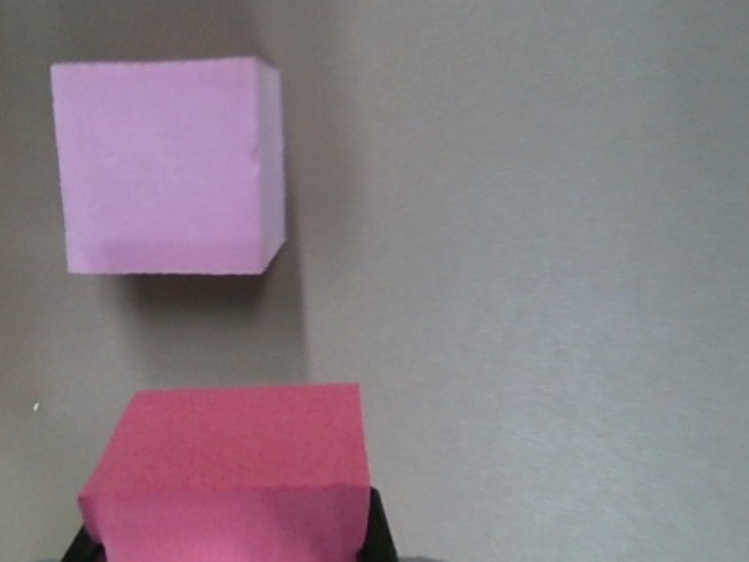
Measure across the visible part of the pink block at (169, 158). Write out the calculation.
Physical size ≈ 6.1 cm
Edge pixels: (166, 61), (173, 273)
Size in pixels = √((173 - 166)² + (273 - 61)²) = 212 px
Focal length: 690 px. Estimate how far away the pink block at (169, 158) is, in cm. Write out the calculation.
Depth = focal length × physical size / size in pixels = 690 × 6.1 / 212 = 19.9 cm
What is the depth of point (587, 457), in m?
0.260
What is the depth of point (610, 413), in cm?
25.5
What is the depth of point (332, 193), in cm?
25.4
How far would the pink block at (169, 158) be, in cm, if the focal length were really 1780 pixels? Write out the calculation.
Depth = focal length × physical size / size in pixels = 1780 × 6.1 / 212 = 51.2 cm
